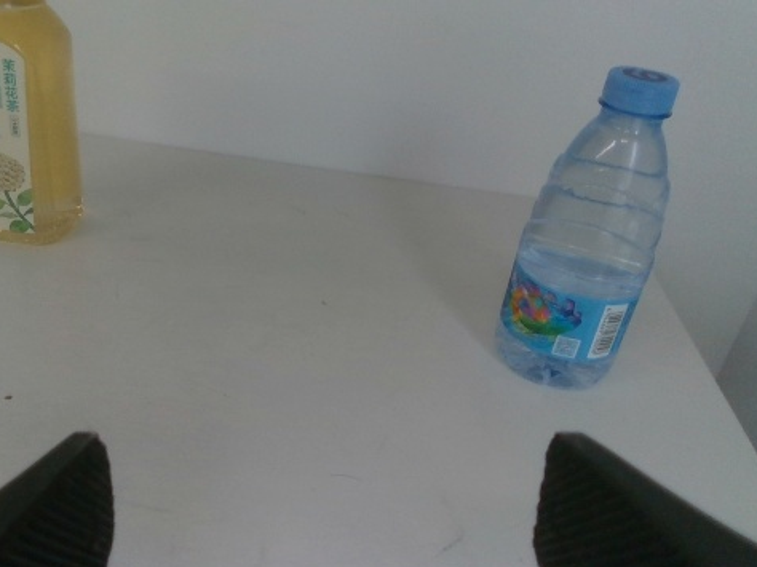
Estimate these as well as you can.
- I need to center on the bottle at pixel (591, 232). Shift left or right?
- Right!
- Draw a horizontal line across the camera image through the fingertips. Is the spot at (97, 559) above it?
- No.
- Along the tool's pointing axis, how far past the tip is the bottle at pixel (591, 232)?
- Close to 242 mm.
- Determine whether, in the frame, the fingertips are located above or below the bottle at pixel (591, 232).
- The fingertips appear below the bottle at pixel (591, 232) in the frame.
